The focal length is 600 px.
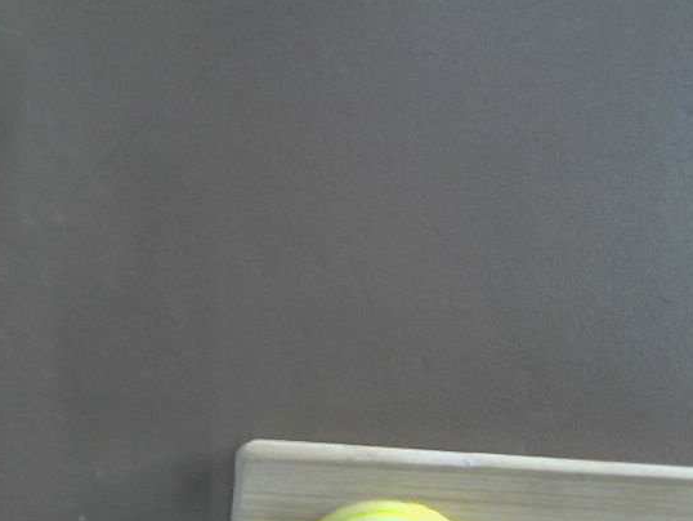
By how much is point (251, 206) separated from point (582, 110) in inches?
4.59

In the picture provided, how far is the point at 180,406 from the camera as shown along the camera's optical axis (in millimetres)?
191

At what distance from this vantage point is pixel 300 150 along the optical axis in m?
0.21

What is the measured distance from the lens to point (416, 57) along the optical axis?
0.21m

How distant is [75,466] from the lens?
7.48 inches

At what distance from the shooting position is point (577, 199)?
0.20 m

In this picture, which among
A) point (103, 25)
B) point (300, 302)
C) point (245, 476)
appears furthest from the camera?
point (103, 25)

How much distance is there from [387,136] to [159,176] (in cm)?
8.1

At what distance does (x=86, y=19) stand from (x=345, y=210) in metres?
0.12

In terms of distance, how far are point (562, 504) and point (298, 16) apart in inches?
7.17

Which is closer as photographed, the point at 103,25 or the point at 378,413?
the point at 378,413

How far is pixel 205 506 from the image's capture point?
0.606 ft

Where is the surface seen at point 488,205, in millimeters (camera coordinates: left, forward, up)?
(-47, 198, 18)

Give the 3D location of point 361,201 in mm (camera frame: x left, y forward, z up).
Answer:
(-5, 201, 20)

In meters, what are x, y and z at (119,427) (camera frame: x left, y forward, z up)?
(0.074, 0.192, -0.054)

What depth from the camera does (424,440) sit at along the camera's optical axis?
0.18 m

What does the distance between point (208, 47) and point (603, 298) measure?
0.16 meters

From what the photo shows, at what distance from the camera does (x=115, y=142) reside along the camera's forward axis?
212mm

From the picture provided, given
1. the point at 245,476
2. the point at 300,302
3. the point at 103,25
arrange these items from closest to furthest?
the point at 245,476 → the point at 300,302 → the point at 103,25

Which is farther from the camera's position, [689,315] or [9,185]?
[9,185]

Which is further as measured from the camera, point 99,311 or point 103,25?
point 103,25

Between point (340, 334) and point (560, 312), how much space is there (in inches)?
2.76

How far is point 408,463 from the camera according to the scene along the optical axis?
17.1 centimetres
